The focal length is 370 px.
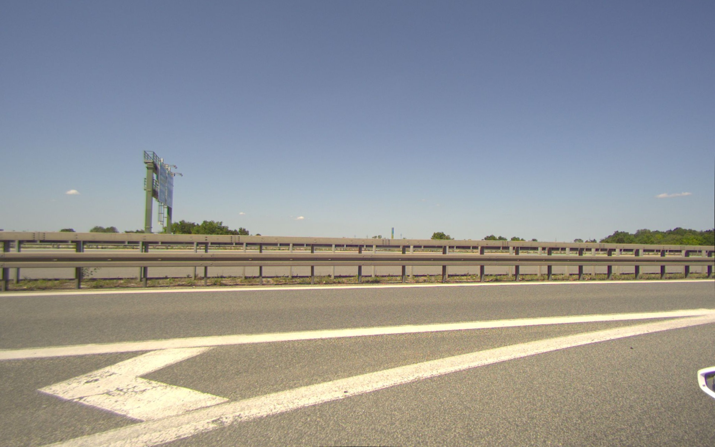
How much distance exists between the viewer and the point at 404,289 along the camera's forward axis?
839cm

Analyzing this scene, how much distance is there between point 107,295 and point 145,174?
39.4m

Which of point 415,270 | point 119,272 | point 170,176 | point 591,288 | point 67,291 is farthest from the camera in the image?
point 170,176

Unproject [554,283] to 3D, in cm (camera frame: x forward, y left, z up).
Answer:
(1009, -535, -152)

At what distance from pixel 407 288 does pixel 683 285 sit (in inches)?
328

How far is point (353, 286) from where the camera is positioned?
28.2ft

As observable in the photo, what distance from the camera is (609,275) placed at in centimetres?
1353

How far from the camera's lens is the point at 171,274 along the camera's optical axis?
1134 cm

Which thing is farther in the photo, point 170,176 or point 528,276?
point 170,176

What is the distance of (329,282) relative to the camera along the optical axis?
949 centimetres

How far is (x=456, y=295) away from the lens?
25.4 ft

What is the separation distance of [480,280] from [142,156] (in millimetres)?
42070

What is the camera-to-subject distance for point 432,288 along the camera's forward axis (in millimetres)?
8729

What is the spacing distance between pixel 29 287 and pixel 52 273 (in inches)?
138

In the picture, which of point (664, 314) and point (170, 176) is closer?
point (664, 314)

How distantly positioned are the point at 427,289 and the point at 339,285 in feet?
6.71

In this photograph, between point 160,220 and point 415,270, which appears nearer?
point 415,270

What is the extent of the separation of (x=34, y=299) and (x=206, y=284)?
10.1ft

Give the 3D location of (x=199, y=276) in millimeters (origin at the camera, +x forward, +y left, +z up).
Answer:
(10265, 4498, -1366)

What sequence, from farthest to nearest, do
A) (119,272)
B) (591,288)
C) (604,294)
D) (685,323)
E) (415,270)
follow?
(415,270) → (119,272) → (591,288) → (604,294) → (685,323)

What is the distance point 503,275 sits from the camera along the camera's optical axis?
12726 mm

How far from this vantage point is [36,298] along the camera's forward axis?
21.3 feet

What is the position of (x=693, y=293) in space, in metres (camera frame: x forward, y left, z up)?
(8.96, -8.13, -1.57)
